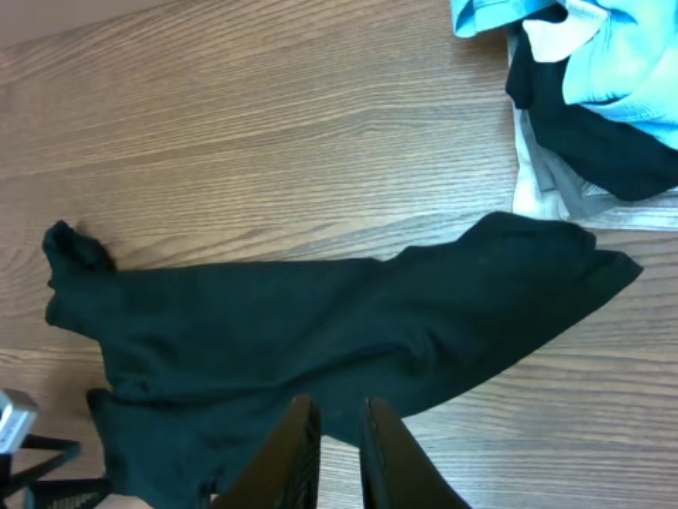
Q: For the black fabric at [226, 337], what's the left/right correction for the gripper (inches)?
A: 4in left
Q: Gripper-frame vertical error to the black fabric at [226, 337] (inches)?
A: 8in down
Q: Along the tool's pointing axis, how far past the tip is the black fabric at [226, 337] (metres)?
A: 0.30m
